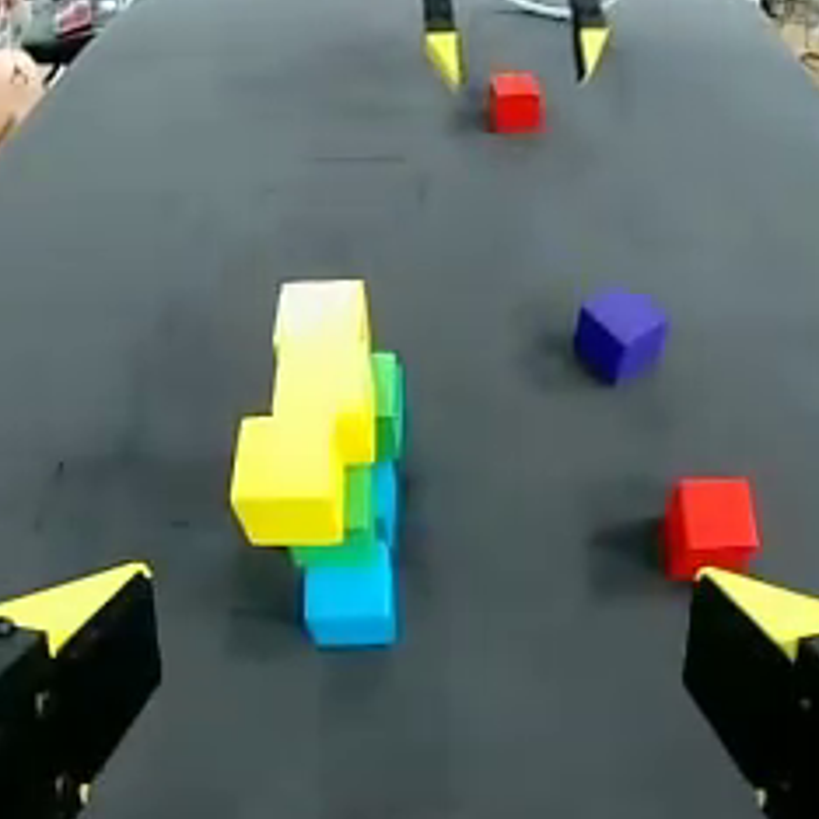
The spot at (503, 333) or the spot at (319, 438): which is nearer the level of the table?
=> the spot at (503, 333)
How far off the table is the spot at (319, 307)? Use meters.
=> about 0.090 m
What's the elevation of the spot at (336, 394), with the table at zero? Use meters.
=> about 0.090 m
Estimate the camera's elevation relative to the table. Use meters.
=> about 0.274 m
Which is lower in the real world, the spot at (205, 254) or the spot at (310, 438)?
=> the spot at (205, 254)
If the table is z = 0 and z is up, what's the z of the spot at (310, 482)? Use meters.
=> about 0.088 m
